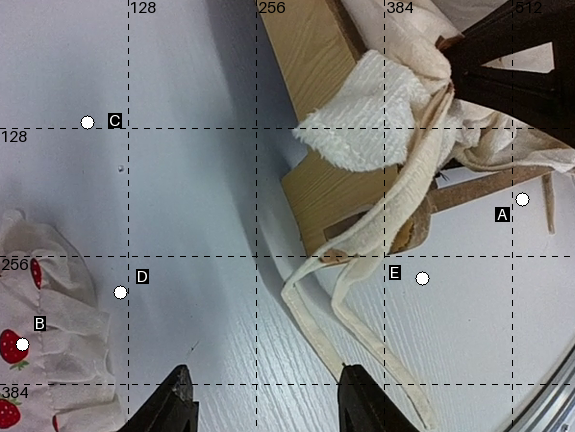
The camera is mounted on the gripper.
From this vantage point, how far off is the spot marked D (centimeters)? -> 17.1 cm
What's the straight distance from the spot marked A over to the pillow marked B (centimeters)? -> 43.6 cm
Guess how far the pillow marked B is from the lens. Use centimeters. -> 11.6 cm
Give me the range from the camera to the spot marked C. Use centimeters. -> 18.5 cm
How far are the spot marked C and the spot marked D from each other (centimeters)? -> 11.5 cm
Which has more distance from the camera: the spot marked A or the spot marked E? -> the spot marked A
